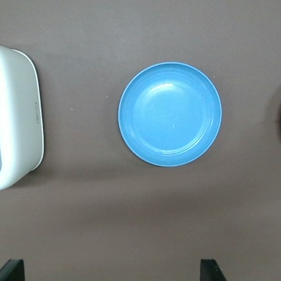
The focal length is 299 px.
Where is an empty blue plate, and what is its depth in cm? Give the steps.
Pixel: (170, 113)
Opposite edges: (170, 62), (170, 167)
Apparent span = 167 - 62 = 105 px
Actual span ~ 20.0 cm
Depth = focal length * actual span / apparent span = 299 * 20.0 / 105 = 57.0 cm
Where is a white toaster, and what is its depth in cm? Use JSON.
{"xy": [17, 111], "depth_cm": 44.3}
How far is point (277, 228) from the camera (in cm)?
64.9
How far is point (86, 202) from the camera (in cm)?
61.9
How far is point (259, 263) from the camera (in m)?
0.663
